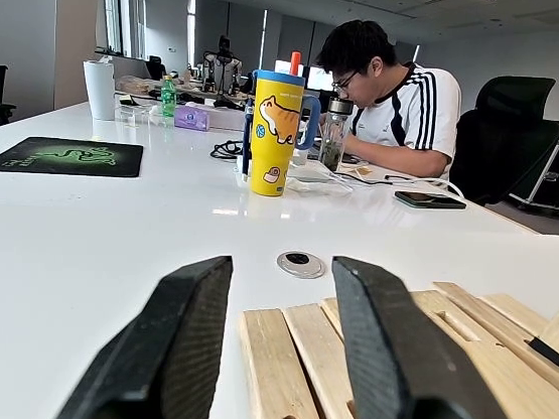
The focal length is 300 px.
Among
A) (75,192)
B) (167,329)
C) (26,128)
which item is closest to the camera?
(167,329)

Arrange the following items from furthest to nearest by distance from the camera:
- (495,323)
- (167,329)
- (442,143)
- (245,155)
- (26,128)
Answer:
(442,143), (26,128), (245,155), (495,323), (167,329)

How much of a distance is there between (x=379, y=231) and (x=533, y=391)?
0.313 m

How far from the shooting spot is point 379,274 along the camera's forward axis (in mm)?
76

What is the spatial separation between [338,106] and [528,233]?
0.490 meters

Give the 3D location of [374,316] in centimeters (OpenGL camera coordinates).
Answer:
(2.0, -2.3, -6.4)

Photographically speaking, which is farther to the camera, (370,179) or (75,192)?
(370,179)

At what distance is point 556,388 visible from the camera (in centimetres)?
20.6

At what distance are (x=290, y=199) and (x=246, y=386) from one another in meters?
0.412

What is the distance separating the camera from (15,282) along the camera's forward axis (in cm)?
25.7

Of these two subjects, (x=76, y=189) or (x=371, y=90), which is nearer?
(x=76, y=189)

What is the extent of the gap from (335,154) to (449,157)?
402 mm

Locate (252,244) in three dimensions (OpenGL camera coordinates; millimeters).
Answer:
(-35, -45, -387)

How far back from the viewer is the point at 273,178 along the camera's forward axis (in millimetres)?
571

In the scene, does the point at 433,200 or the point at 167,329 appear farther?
the point at 433,200

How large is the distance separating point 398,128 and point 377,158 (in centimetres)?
14.3

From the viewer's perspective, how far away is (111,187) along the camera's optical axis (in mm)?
501

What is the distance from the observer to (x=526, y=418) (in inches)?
6.84

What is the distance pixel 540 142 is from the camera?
3.676 feet

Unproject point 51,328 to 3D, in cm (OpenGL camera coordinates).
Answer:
(-16.8, -8.8, -21.6)

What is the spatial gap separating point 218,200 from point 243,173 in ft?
0.395

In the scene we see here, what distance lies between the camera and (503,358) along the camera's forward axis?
0.222m

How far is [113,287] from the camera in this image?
27.0 centimetres
